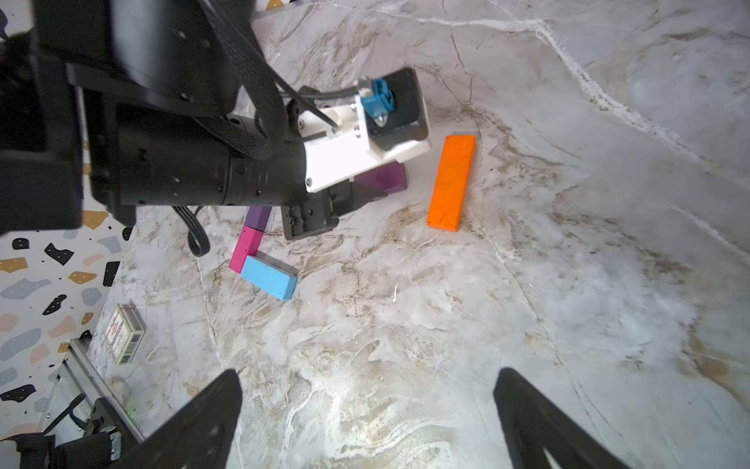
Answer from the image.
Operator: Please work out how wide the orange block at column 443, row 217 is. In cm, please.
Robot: 2.9 cm
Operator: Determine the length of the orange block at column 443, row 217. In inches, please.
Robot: 3.5 in
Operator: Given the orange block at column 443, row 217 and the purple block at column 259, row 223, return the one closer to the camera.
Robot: The orange block
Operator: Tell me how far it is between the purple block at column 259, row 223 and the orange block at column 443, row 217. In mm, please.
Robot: 253 mm
